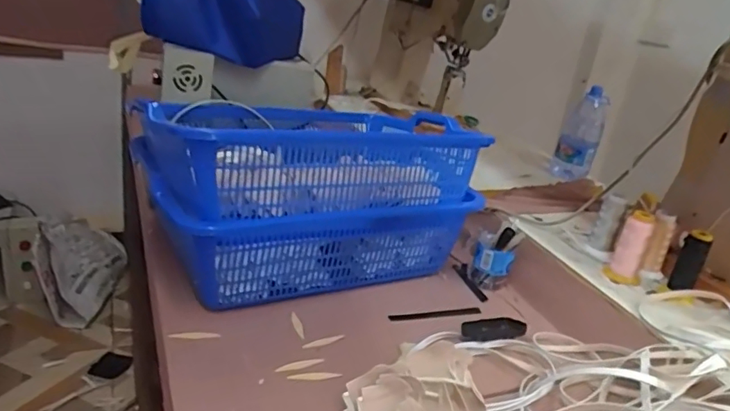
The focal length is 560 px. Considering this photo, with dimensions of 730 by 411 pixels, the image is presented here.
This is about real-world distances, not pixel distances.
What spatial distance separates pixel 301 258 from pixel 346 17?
142.0cm

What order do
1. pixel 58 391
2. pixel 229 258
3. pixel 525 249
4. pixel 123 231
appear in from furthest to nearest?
pixel 123 231
pixel 58 391
pixel 525 249
pixel 229 258

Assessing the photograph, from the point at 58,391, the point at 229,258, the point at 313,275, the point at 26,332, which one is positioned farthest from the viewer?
the point at 26,332

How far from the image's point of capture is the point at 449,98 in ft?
5.832

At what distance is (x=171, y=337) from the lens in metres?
0.773

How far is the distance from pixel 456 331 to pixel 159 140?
56.9 cm

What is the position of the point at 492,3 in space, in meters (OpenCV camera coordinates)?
(0.350, -0.552, 1.534)

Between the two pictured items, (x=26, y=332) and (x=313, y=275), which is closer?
(x=313, y=275)

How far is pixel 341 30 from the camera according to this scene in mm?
2123

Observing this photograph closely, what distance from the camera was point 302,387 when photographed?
71.7cm

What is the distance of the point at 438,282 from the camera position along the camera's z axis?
100.9cm

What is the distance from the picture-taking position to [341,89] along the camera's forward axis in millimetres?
1963

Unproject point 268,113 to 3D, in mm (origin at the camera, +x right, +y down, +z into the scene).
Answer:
(-201, -191, 1191)

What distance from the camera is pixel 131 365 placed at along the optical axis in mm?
1686

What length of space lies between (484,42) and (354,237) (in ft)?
3.253

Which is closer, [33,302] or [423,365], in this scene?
[423,365]

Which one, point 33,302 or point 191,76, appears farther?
point 33,302

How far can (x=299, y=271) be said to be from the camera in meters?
0.877

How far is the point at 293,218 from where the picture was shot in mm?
818

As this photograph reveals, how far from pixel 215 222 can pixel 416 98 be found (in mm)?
1343

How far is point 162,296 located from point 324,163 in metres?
0.313

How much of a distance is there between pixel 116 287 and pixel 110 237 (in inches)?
9.18

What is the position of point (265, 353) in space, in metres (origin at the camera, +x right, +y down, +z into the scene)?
(-0.135, 0.202, 0.771)
